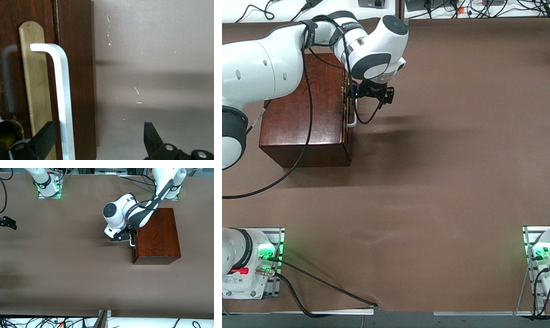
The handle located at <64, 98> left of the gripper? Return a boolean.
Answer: true
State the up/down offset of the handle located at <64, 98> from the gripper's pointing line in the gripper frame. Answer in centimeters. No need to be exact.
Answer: 4 centimeters up
